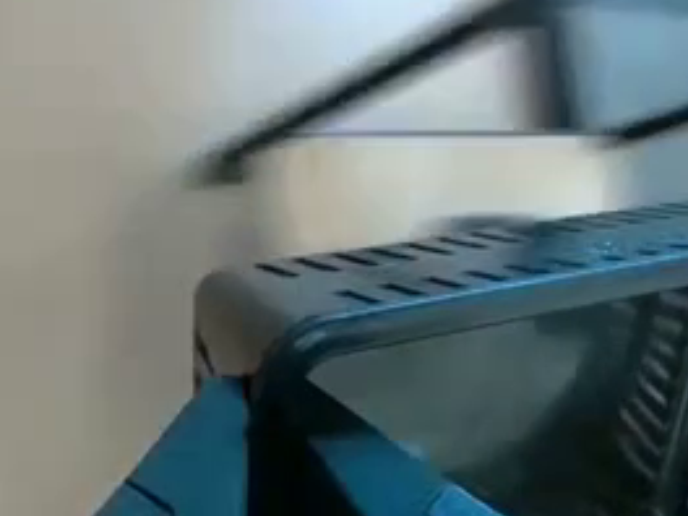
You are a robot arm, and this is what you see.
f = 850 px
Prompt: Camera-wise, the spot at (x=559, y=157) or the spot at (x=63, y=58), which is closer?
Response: The spot at (x=63, y=58).

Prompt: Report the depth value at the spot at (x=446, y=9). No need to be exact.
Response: About 461 mm.

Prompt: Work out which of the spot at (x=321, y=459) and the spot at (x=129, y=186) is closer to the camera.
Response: The spot at (x=321, y=459).

